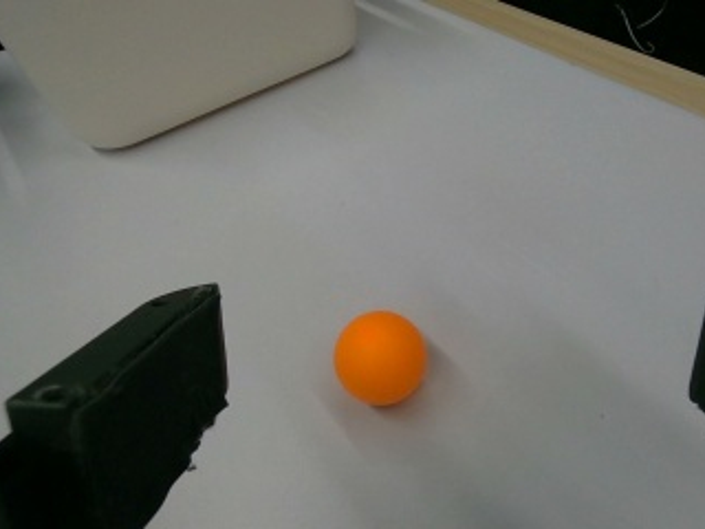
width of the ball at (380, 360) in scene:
39 mm
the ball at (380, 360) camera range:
195 mm
